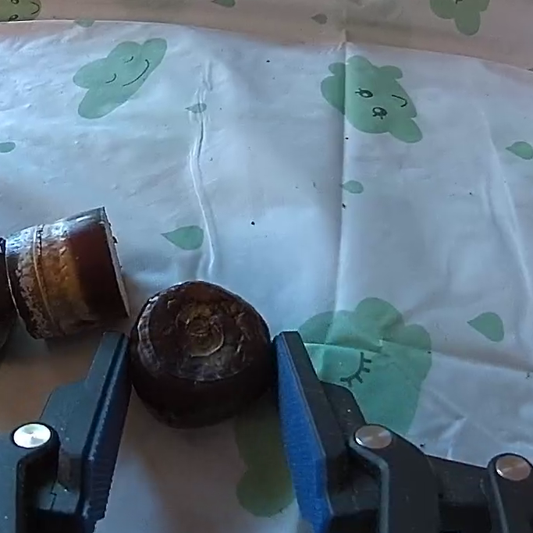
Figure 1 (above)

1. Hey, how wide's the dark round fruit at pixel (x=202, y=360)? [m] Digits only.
0.034
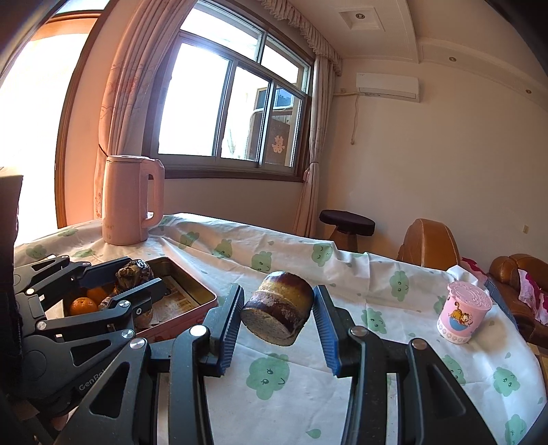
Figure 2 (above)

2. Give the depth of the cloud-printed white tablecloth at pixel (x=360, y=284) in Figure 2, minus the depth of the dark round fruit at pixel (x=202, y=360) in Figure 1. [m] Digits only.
0.261
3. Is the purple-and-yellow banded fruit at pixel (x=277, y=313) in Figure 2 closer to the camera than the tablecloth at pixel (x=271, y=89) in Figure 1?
yes
